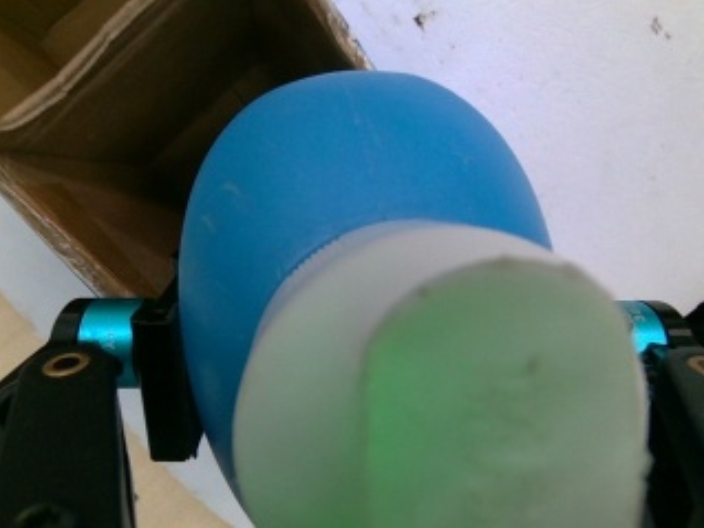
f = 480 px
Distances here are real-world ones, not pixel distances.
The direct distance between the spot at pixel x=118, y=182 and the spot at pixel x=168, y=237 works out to 3.2cm.
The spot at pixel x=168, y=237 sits 21.1cm from the camera.
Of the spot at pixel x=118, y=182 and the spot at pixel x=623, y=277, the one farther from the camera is the spot at pixel x=623, y=277.
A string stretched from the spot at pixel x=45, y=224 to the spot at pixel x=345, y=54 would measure 9.4cm.
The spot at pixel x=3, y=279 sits 28.8cm from the camera.
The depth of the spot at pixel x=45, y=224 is 12.4cm.
